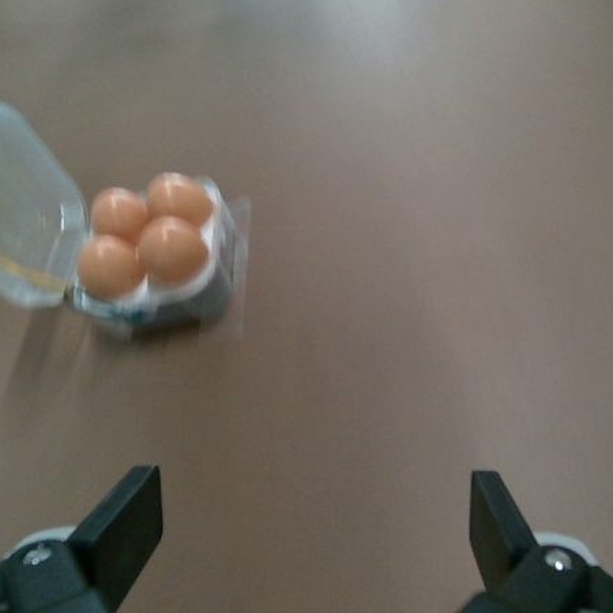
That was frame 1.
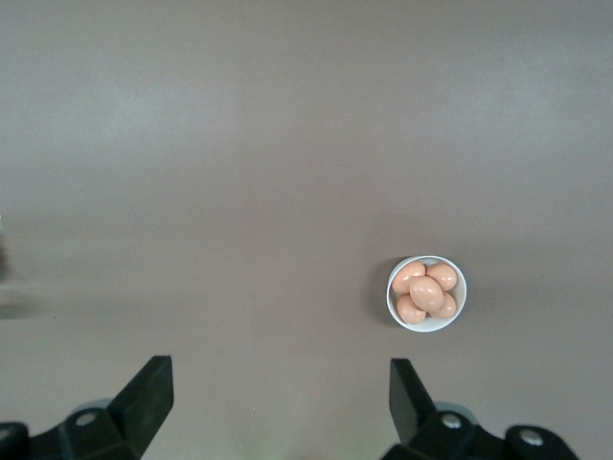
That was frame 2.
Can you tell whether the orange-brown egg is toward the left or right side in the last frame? right
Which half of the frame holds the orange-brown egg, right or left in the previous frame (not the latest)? left
